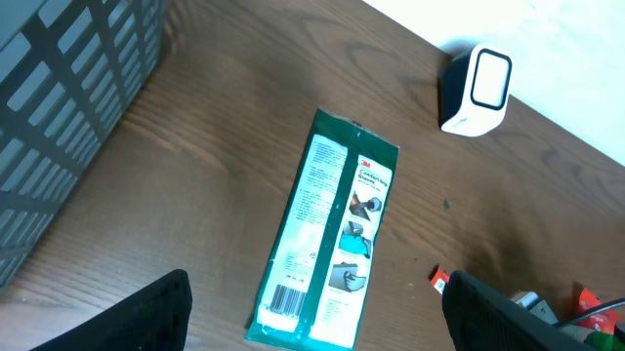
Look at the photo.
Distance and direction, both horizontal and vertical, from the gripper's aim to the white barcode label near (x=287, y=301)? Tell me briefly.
Just 3.2 centimeters left and 22.0 centimeters down.

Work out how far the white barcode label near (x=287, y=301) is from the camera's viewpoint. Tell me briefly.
Estimated at 36.6 centimeters.

